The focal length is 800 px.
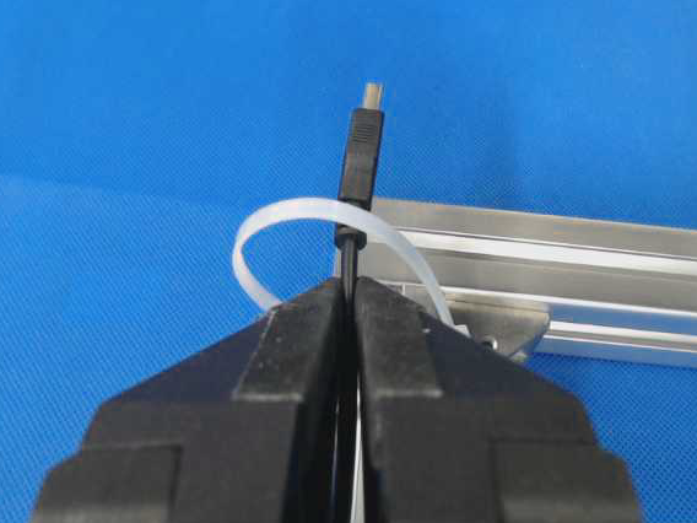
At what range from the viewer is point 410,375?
10.1cm

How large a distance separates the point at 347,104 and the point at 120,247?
0.309 ft

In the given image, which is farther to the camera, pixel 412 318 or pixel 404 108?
pixel 404 108

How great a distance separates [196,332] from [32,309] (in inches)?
1.85

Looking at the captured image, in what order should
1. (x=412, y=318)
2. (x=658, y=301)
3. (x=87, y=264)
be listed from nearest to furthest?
(x=412, y=318), (x=658, y=301), (x=87, y=264)

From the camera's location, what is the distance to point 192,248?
241mm

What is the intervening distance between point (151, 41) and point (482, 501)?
254 mm

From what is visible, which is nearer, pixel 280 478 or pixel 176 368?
pixel 280 478

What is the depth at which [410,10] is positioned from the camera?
1.027ft

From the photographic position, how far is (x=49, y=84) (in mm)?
277

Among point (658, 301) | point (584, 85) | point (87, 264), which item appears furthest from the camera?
point (584, 85)

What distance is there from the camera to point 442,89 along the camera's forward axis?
0.947 ft

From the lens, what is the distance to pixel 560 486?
78 mm

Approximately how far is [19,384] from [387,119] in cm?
14.6

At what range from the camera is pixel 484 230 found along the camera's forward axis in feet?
0.699

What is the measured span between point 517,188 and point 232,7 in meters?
0.132

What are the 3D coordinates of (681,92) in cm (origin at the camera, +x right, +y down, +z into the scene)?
(12.3, -6.3, 29.5)

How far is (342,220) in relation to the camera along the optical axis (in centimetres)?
14.6

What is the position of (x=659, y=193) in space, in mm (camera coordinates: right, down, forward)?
(104, -23, 266)

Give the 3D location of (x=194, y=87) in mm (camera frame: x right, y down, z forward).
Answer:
(-54, -61, 281)

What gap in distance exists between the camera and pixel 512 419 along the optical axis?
0.284ft

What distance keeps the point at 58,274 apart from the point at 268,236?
0.204 feet

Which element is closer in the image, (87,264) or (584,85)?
(87,264)
